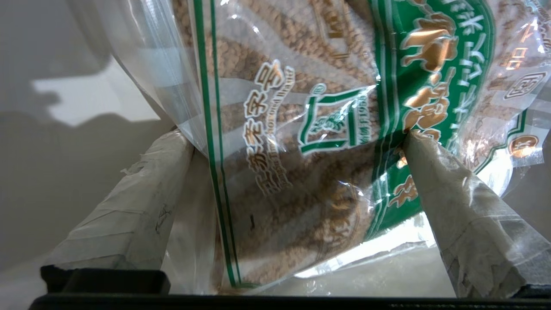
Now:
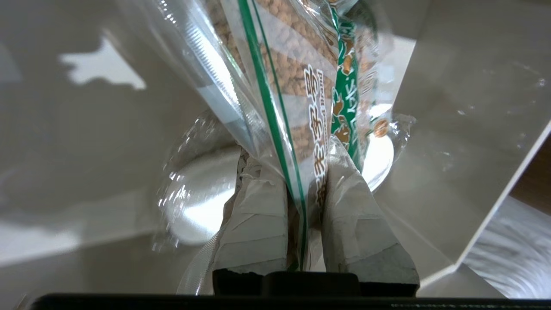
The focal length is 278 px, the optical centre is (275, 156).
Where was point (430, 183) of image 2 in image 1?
out of view
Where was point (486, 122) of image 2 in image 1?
out of view
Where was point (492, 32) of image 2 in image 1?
out of view
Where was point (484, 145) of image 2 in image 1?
out of view
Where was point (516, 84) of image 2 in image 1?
out of view
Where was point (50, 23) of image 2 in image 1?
out of view
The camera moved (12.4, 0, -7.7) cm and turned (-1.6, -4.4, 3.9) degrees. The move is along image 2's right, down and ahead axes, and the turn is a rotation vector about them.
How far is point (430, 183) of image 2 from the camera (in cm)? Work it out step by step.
Match in image 1: out of view, so can't triangulate
Estimated depth ≈ 32.0 cm
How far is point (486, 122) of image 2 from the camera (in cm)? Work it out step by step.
Match in image 1: out of view, so can't triangulate
Estimated depth ≈ 26.5 cm
